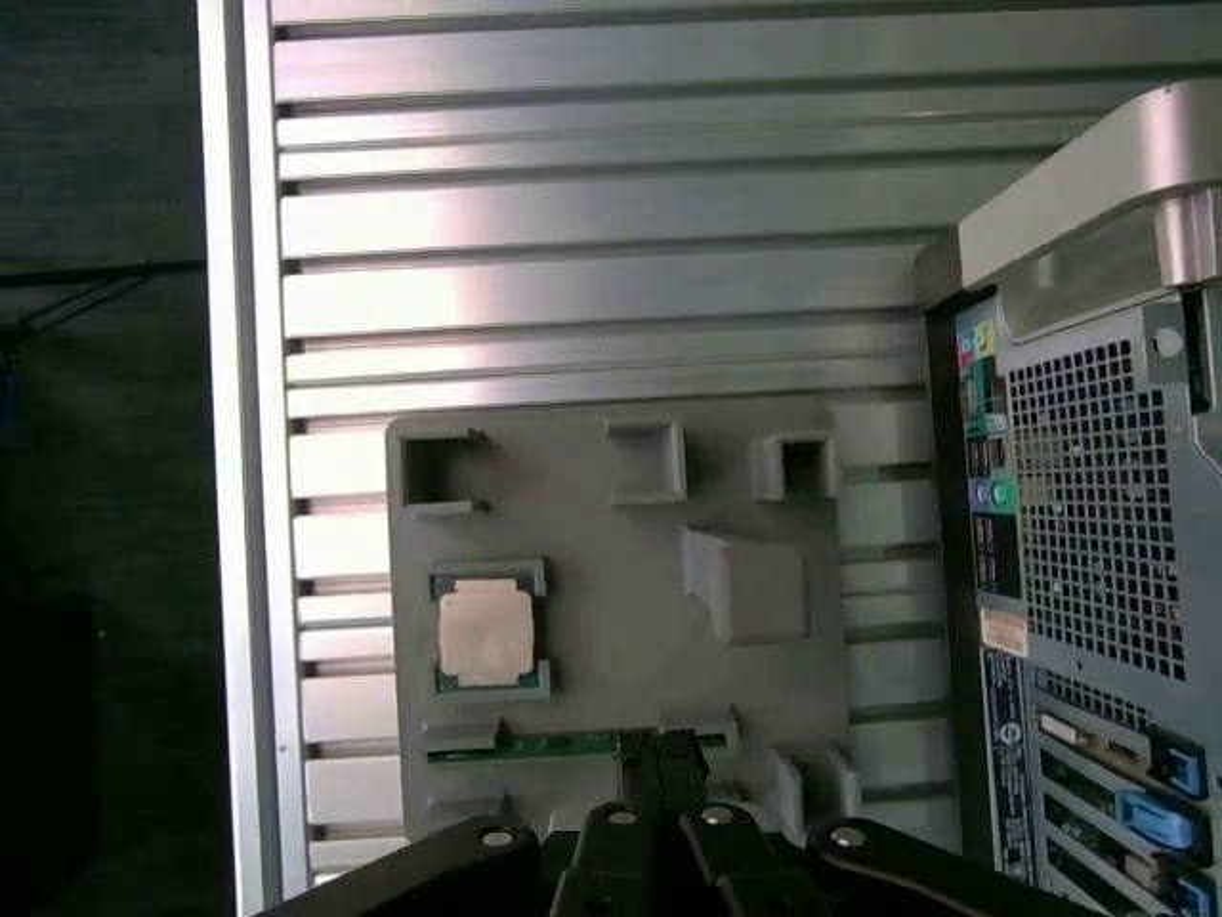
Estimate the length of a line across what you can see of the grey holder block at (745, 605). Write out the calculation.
Real size ≈ 3.2 cm
Edges: (745, 539), (745, 644)
Apparent size = 644 - 539 = 105 px
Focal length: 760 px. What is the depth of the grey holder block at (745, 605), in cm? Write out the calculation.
Depth = focal length * real size / apparent size = 760 * 3.2 / 105 = 23.2 cm
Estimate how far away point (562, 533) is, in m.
0.367
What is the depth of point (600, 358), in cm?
37.7
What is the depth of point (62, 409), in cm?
120.2
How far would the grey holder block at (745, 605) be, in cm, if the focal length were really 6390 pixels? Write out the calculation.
Depth = focal length * real size / apparent size = 6390 * 3.2 / 105 = 194.7 cm
